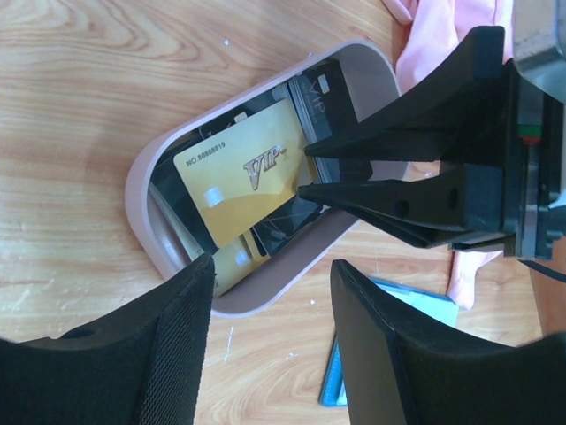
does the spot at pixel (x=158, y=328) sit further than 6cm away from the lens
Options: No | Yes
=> Yes
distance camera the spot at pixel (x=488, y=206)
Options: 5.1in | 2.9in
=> 5.1in
